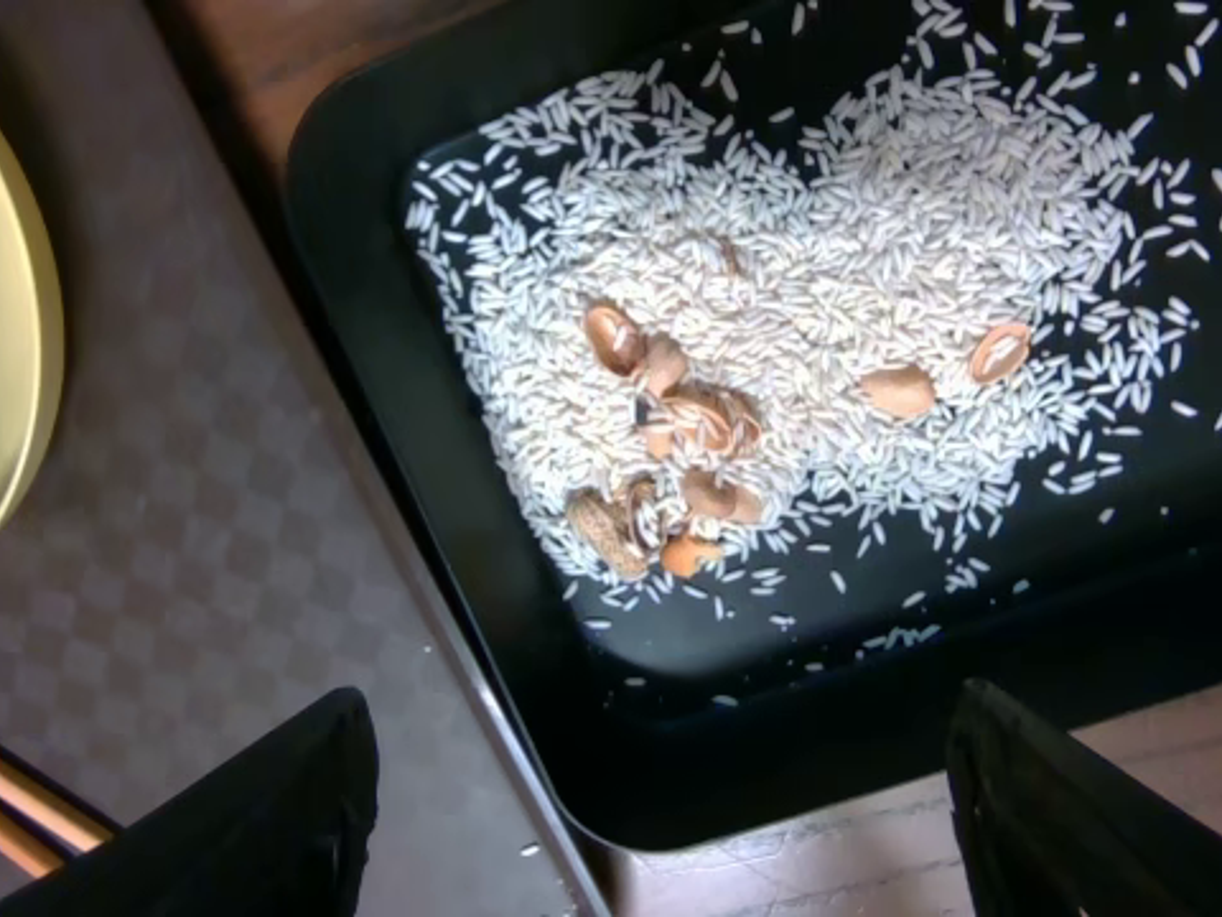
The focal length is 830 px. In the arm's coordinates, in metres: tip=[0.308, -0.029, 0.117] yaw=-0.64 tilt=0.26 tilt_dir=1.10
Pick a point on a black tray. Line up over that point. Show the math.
Black tray: at (1167, 607)
Spot straight below the gripper: (669, 508)
Error right in the picture: about 0.127 m
Error up in the picture: about -0.023 m
Picture right, in the arm's axes = (cos(yaw), sin(yaw)) = (cos(-0.64), sin(-0.64)) = (0.802, -0.597)
Picture up, in the arm's axes = (-sin(yaw), cos(yaw)) = (0.597, 0.802)
Move = error right * picture right + error up * picture up = 0.127 * (0.802, -0.597) + (-0.023) * (0.597, 0.802) = (0.088, -0.094) m
Target = tip + move = (0.308, -0.029) + (0.088, -0.094) = (0.396, -0.123) m
Distance to move = sqrt(0.088^2 + (-0.094)^2) = 0.129 m
Lined up already (within 0.02 m)? 0.129 >= 0.02, so no
